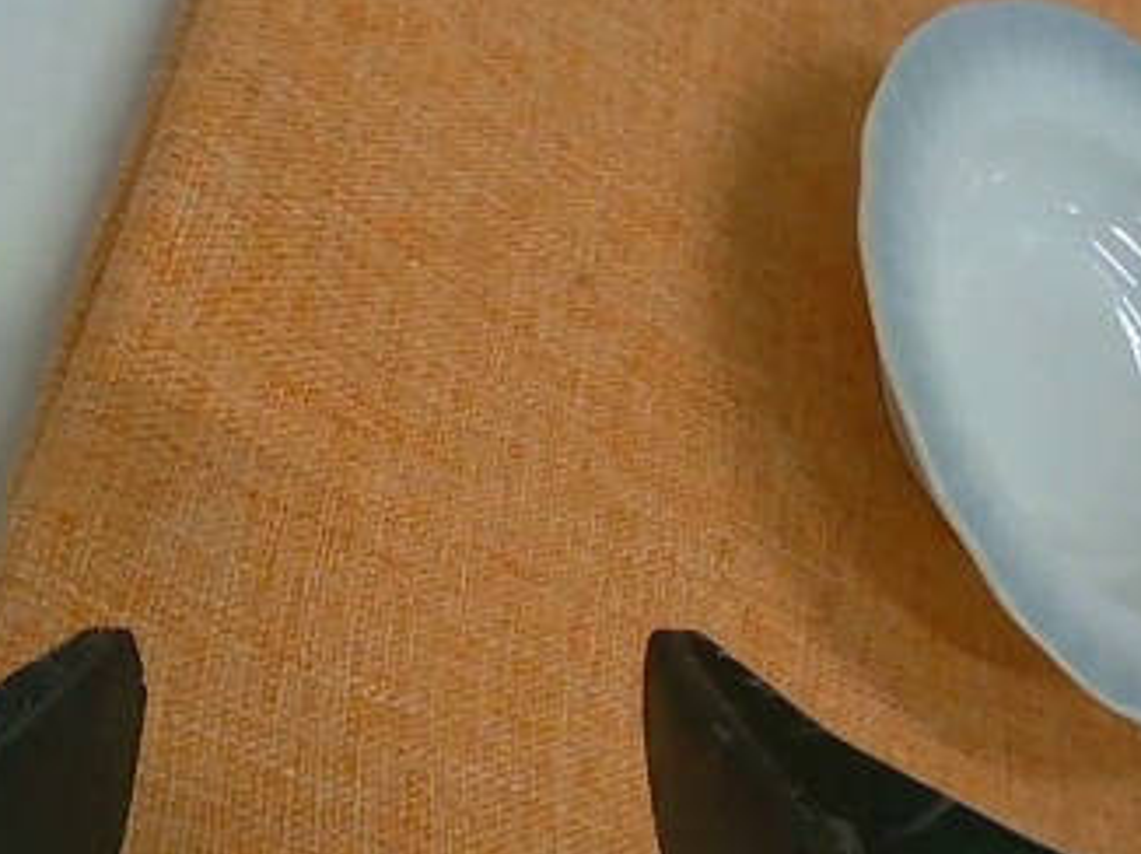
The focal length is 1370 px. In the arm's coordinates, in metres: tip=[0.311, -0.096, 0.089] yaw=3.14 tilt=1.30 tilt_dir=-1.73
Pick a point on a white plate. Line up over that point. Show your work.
White plate: pixel (1128, 379)
Where the gripper would land: (216, 766)
Gap right in the picture ≈ 0.238 m
Gap up in the picture ≈ 0.119 m
Picture right, in the arm's axes = (cos(yaw), sin(yaw)) = (cos(3.14), sin(3.14)) = (-1.000, 0.002)
Picture up, in the arm's axes = (-sin(yaw), cos(yaw)) = (-0.002, -1.000)
Move = gap right × picture right + gap up × picture up = 0.238 × (-1.000, 0.002) + 0.119 × (-0.002, -1.000) = (-0.238, -0.119) m
Target = tip + move = (0.311, -0.096) + (-0.238, -0.119) = (0.073, -0.215) m
Distance to move = √((-0.238)² + (-0.119)²) = 0.266 m
Lined up before moving (within 0.02 m)? 0.266 ≥ 0.02, so no
